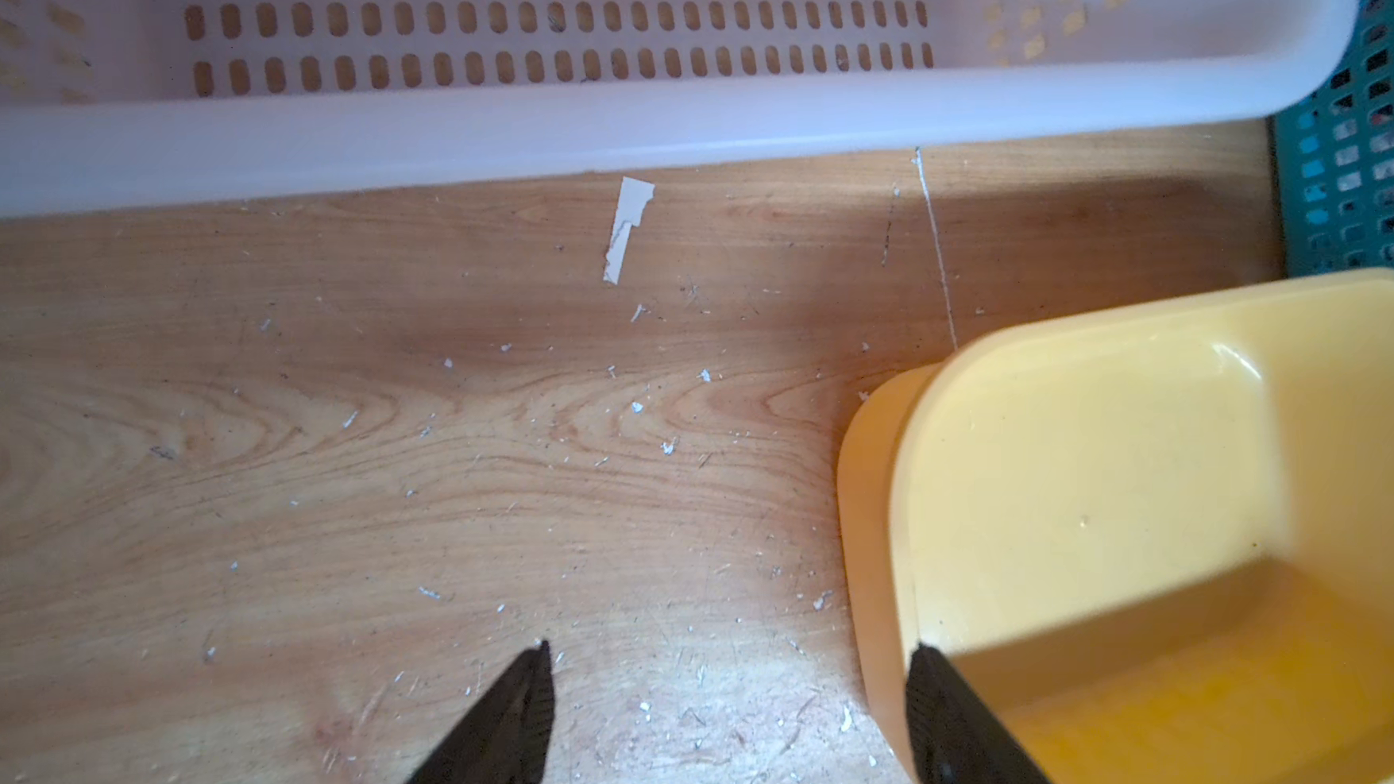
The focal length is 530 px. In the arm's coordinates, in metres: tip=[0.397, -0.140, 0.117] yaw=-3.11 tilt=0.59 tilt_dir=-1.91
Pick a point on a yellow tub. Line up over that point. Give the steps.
Yellow tub: at (1163, 504)
Spot straight below the gripper: (665, 543)
Offset right in the image ≈ 0.220 m
Offset up in the image ≈ 0.006 m
Image right, in the arm's axes = (cos(yaw), sin(yaw)) = (cos(-3.11), sin(-3.11)) = (-1.000, -0.032)
Image up, in the arm's axes = (-sin(yaw), cos(yaw)) = (0.032, -1.000)
Move = offset right * image right + offset up * image up = 0.220 * (-1.000, -0.032) + 0.006 * (0.032, -1.000) = (-0.220, -0.013) m
Goal = tip + move = (0.397, -0.140) + (-0.220, -0.013) = (0.177, -0.153) m
Distance to move = sqrt((-0.220)^2 + (-0.013)^2) = 0.220 m
Lined up to begin with (within 0.02 m)? 0.220 >= 0.02, so no
